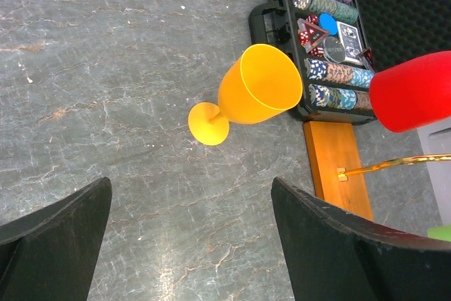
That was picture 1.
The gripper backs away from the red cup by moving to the left.
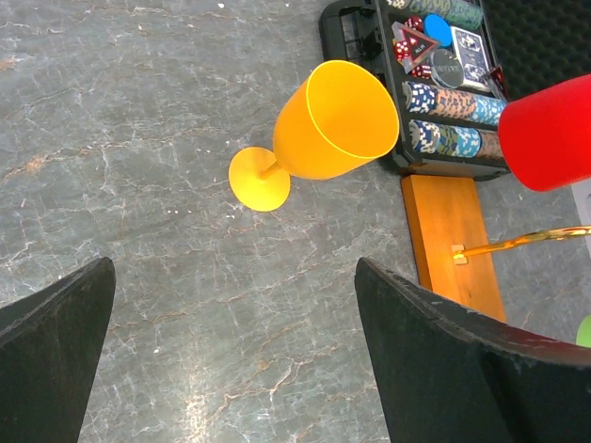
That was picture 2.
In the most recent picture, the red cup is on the right.
